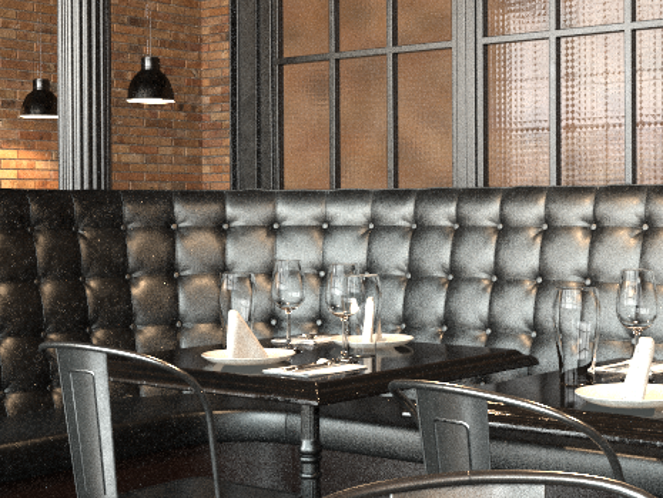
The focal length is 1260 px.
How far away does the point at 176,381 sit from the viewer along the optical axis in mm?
3061

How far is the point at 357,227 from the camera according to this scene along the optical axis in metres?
4.52

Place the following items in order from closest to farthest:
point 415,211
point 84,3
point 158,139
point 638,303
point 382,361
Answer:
1. point 638,303
2. point 382,361
3. point 415,211
4. point 84,3
5. point 158,139

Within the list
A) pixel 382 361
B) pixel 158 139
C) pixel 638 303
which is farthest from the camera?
pixel 158 139

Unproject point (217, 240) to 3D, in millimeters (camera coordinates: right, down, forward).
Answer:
(-404, -32, 4599)

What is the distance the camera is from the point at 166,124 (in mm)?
10445

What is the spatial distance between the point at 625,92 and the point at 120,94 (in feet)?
21.1

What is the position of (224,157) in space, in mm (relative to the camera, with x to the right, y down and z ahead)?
(-873, -755, 10570)

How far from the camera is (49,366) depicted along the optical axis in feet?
13.9

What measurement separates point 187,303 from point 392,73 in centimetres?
125

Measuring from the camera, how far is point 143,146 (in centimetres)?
1029

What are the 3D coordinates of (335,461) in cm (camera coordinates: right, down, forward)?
(2, 65, 391)

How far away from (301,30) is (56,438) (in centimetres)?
231

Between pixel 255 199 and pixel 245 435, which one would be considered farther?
pixel 255 199

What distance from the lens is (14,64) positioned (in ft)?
30.9

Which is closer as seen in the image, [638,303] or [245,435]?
[638,303]

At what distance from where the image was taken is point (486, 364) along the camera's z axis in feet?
10.6

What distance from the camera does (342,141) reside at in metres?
5.22

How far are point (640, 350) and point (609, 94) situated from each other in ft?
7.09

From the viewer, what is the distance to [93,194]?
14.7 ft

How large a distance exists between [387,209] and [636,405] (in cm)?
219

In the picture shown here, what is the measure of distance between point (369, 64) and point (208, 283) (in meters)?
1.18

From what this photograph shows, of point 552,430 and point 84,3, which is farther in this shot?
point 84,3
